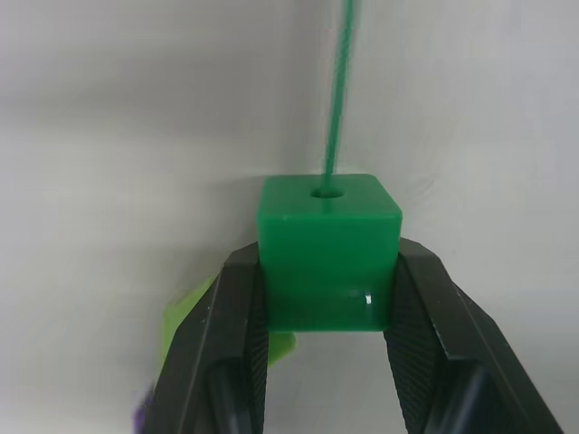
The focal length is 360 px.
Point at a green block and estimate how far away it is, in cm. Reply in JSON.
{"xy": [328, 249], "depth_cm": 7.2}
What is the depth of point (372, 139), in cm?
9.0
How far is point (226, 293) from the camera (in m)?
0.066
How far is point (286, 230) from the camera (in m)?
0.071
